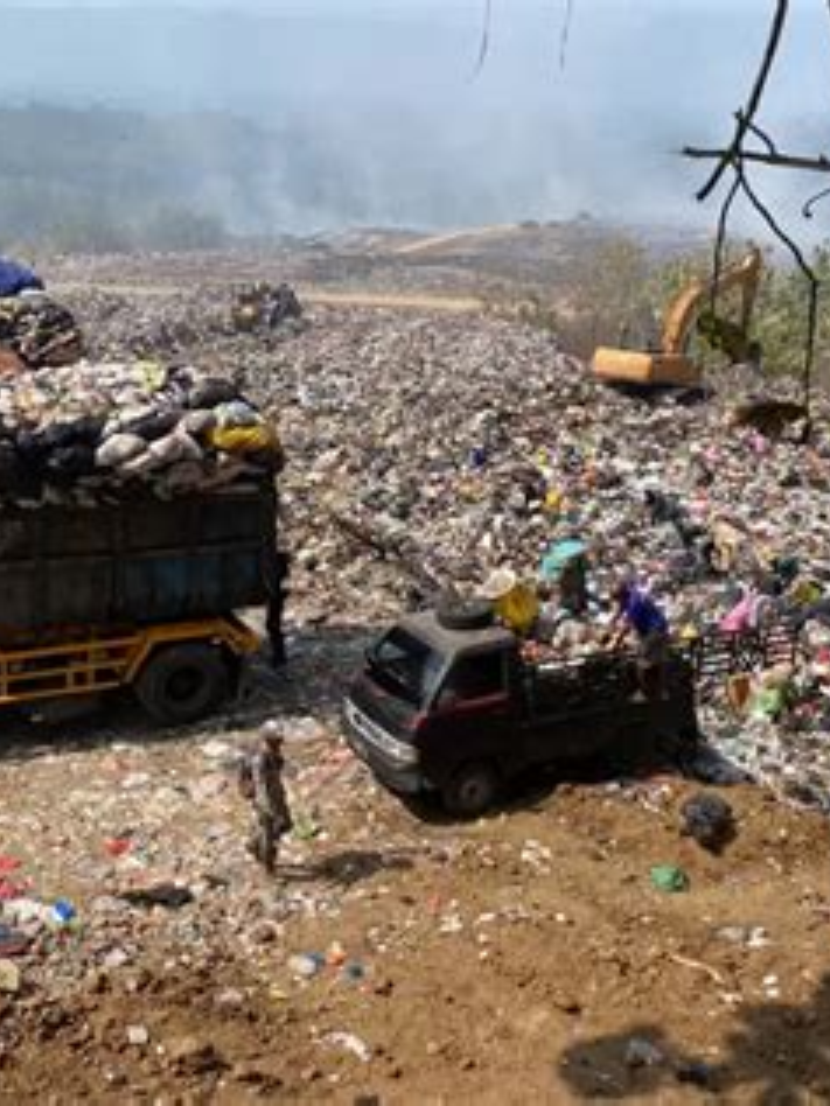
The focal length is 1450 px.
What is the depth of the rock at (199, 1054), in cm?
643.6
